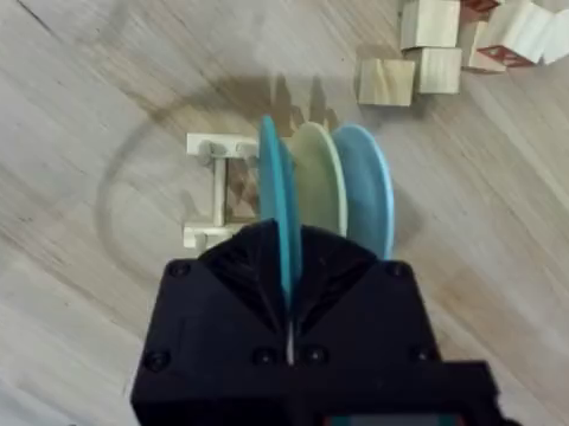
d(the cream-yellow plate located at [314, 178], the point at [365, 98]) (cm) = 9
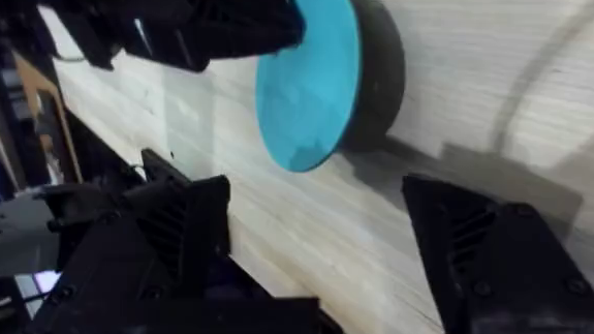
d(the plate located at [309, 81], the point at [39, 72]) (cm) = 135
